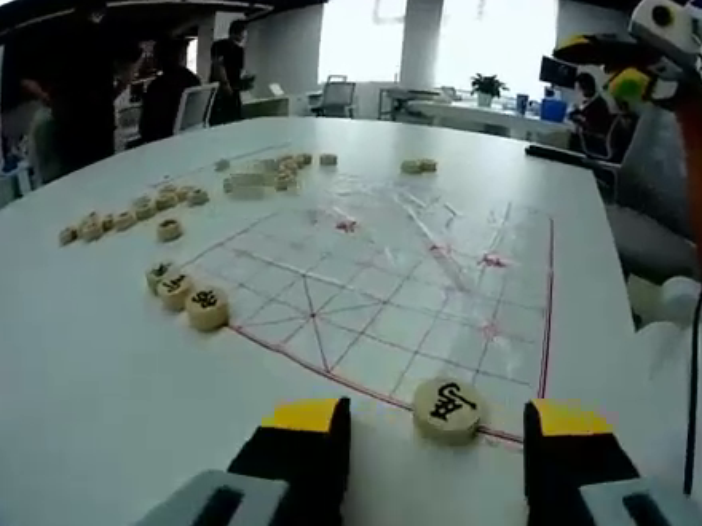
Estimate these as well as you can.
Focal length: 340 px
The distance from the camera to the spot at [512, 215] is 309 mm.
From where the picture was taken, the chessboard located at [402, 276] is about 219 mm away.
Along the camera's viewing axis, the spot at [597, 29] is 2711 mm out.
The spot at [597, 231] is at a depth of 273 mm.
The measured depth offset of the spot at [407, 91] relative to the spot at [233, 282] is 4308 mm.
